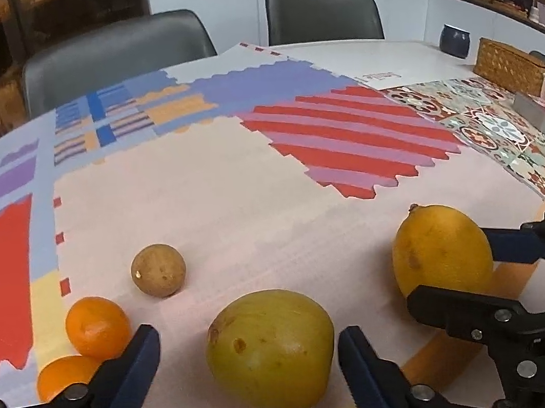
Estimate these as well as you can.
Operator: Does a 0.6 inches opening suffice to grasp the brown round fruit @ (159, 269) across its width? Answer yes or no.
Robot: No
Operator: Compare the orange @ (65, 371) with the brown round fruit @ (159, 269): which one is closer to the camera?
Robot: The orange
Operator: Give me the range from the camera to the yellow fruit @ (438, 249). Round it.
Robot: ~5 inches
